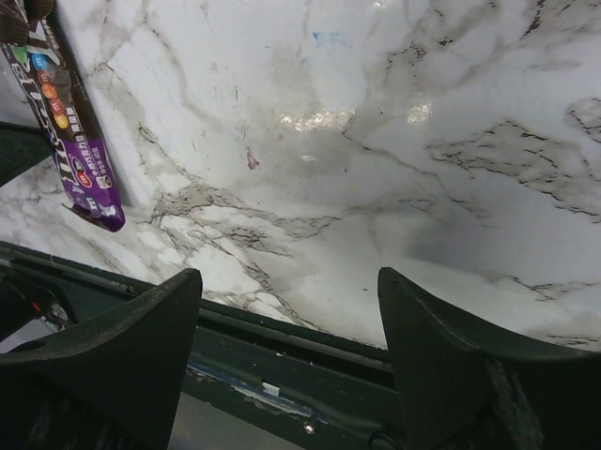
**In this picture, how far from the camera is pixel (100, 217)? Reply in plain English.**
The photo places pixel (100, 217) at a depth of 246mm.

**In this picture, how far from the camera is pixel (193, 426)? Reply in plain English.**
The photo places pixel (193, 426) at a depth of 451mm.

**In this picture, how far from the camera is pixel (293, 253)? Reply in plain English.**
The photo places pixel (293, 253) at a depth of 193mm.

